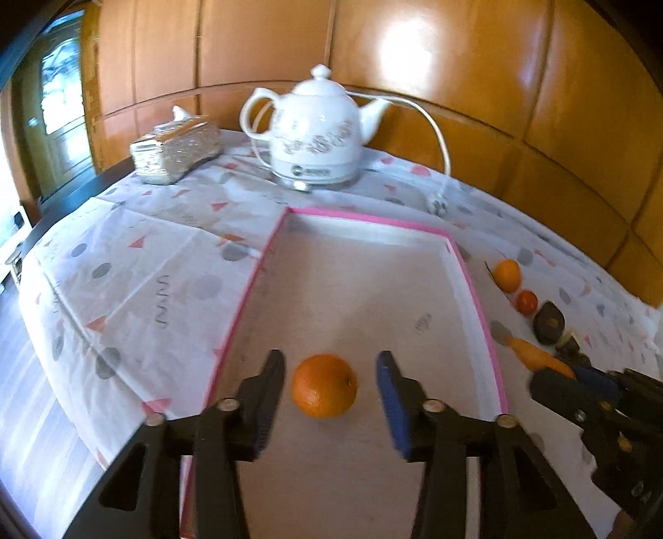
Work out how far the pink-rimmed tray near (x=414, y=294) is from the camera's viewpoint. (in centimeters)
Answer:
22.9 cm
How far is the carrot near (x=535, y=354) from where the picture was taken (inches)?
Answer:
7.1 in
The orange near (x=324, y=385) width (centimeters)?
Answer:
3.5 cm
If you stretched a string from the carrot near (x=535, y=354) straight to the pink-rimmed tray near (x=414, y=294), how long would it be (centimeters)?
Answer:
14.3 cm
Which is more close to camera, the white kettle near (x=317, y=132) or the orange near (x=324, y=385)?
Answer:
The orange
